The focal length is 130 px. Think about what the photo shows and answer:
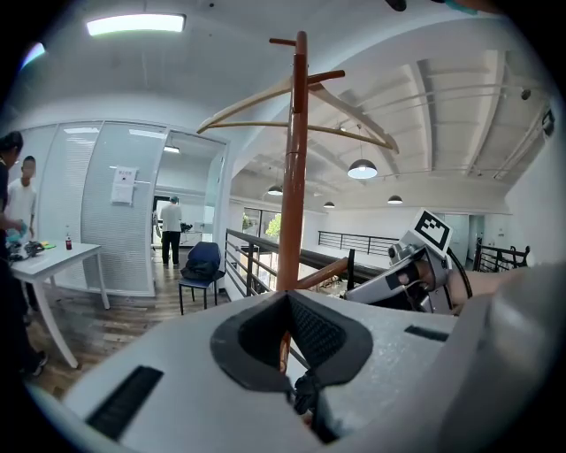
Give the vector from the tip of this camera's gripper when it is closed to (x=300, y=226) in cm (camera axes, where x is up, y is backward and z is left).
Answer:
(5.1, -8.6, -1.6)

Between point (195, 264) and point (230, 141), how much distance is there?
1.92m

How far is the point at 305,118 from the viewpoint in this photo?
182mm

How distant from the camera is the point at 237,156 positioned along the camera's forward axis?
1.94 metres

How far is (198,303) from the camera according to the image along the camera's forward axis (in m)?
1.47

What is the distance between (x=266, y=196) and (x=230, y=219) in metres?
1.80

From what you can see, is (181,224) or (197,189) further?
(197,189)

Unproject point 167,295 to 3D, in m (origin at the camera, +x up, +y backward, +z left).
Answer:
(-1.021, -1.434, 1.678)

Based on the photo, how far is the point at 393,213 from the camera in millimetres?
4518

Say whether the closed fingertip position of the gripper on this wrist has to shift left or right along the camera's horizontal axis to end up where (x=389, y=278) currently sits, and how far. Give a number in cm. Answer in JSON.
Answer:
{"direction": "right", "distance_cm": 13.1}

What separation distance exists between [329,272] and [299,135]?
0.21 metres

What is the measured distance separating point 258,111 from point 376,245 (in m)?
5.95

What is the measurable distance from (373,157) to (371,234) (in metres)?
3.26

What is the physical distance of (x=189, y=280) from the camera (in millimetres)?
1259

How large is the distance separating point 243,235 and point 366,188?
19.419 feet

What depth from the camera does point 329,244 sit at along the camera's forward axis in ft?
22.59

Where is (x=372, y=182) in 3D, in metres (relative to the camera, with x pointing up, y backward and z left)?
(1.788, -4.949, -3.791)

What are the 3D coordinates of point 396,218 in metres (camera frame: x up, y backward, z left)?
(0.259, -4.413, -4.512)

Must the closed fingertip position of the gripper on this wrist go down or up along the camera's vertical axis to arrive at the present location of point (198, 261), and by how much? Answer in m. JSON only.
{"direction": "down", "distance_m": 0.404}

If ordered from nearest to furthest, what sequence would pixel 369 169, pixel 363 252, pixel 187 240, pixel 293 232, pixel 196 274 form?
pixel 293 232 < pixel 196 274 < pixel 369 169 < pixel 187 240 < pixel 363 252

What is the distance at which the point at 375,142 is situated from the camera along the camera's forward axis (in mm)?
211

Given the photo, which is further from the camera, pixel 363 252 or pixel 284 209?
pixel 363 252

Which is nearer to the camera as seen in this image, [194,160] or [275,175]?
[194,160]

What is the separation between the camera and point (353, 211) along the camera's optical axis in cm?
600.7

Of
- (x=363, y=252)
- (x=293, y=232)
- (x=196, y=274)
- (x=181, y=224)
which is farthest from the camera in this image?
(x=363, y=252)

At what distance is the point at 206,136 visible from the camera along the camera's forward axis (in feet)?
5.31

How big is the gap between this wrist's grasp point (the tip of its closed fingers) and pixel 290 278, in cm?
8.8
